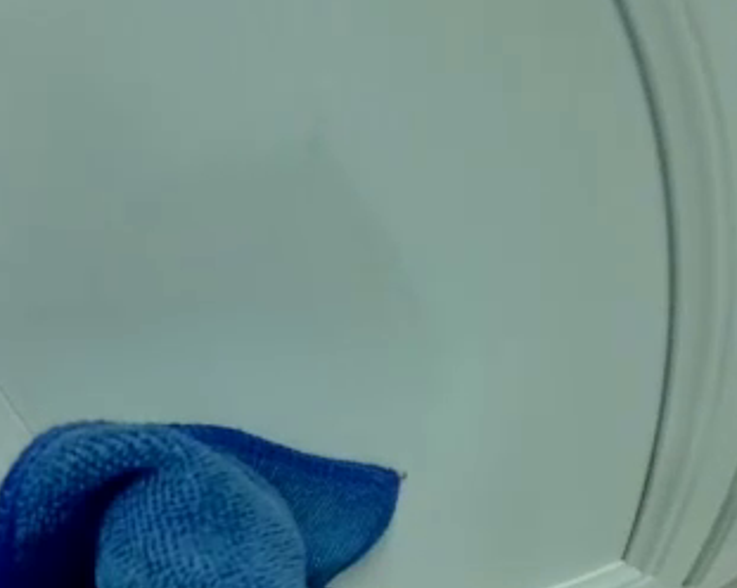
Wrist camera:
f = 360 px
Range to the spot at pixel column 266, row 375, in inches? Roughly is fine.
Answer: 3
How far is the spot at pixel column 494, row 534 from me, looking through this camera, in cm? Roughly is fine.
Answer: 11
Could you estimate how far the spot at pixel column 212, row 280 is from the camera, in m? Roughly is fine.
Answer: 0.07
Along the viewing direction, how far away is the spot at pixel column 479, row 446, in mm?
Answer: 95
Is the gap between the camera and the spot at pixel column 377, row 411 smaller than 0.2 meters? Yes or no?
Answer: yes
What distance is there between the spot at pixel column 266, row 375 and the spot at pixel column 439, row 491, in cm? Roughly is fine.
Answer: 6
